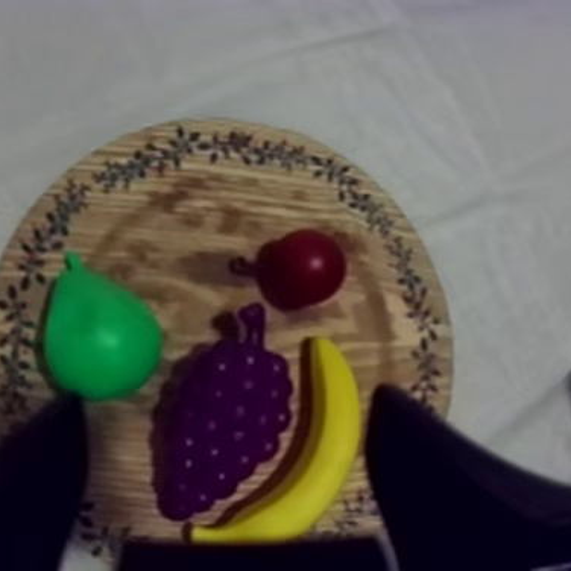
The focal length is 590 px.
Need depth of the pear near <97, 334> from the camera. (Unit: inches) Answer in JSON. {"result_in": 12}
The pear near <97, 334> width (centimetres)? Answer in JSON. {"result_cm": 7}
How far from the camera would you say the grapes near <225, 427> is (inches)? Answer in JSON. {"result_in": 13}
